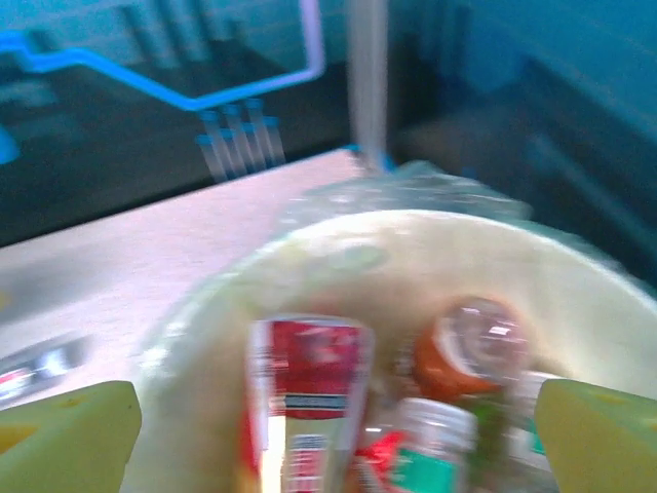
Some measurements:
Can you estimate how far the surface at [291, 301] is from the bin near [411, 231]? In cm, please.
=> 8.1 centimeters
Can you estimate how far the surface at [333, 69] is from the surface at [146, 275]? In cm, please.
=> 43.4 centimeters
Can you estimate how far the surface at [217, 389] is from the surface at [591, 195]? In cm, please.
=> 30.6 centimeters
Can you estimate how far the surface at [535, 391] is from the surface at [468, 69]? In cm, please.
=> 32.6 centimeters
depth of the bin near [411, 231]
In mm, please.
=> 228 millimeters
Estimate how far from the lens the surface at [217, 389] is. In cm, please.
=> 21.3 centimeters
